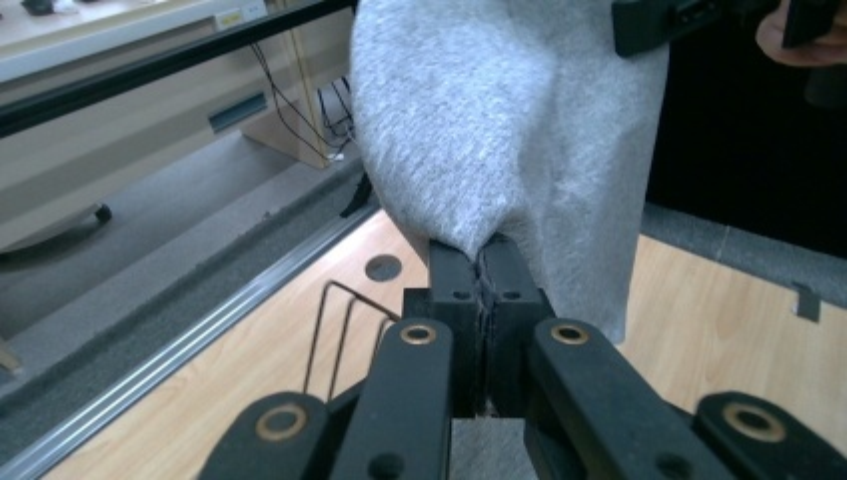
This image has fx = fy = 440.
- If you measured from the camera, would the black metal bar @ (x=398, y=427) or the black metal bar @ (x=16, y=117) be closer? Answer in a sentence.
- For the black metal bar @ (x=398, y=427) versus the black metal bar @ (x=16, y=117), closer to the camera is the black metal bar @ (x=398, y=427).
